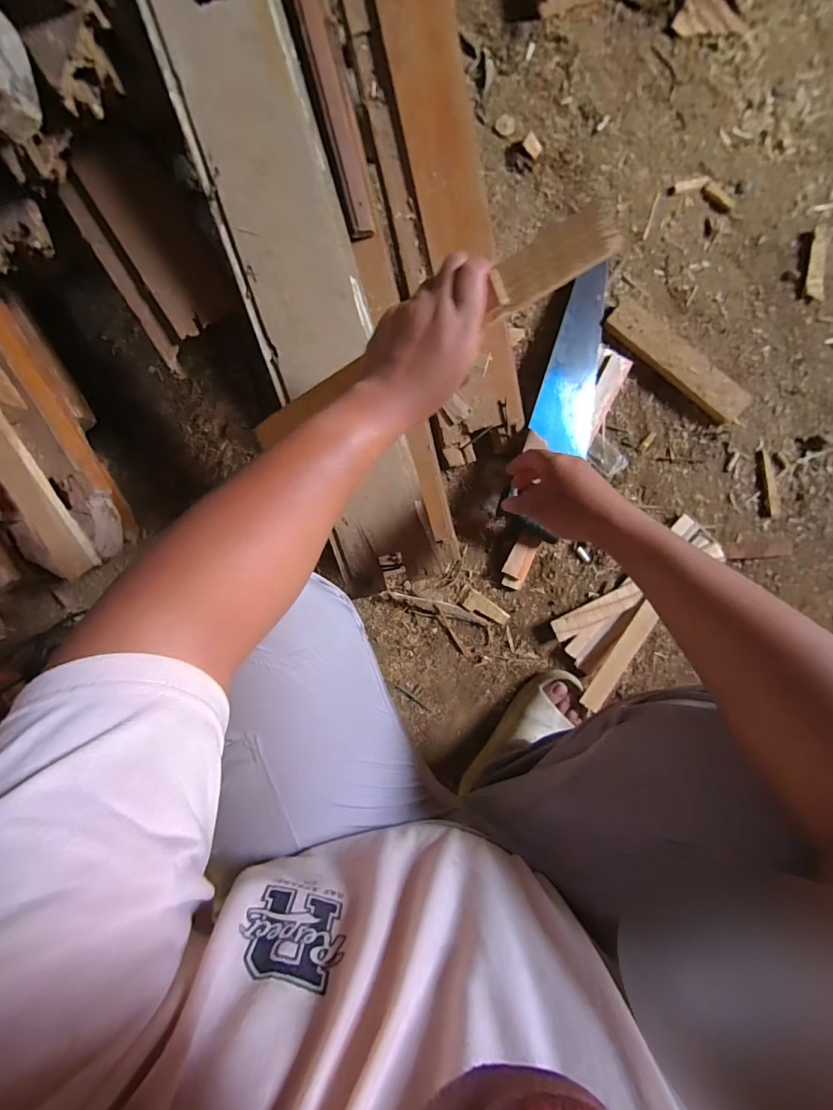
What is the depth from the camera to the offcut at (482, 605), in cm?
69.6
